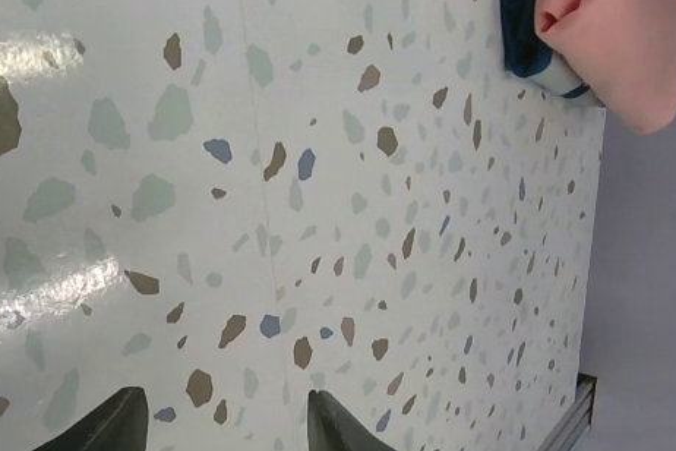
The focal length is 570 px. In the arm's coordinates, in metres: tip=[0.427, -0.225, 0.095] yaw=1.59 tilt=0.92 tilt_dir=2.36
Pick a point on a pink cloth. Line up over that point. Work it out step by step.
Pink cloth: pixel (609, 3)
Where the gripper would land: (70, 327)
Offset right in the image ≈ 0.343 m
Offset up in the image ≈ 0.158 m
Image right, in the arm's axes = (cos(yaw), sin(yaw)) = (cos(1.59), sin(1.59)) = (-0.019, 1.000)
Image up, in the arm's axes = (-sin(yaw), cos(yaw)) = (-1.000, -0.019)
Move = offset right * image right + offset up * image up = 0.343 * (-0.019, 1.000) + 0.158 * (-1.000, -0.019) = (-0.165, 0.340) m
Target = tip + move = (0.427, -0.225) + (-0.165, 0.340) = (0.262, 0.115) m
Distance to move = sqrt((-0.165)^2 + 0.340^2) = 0.378 m
Lined up already (within 0.02 m)? 0.378 >= 0.02, so no
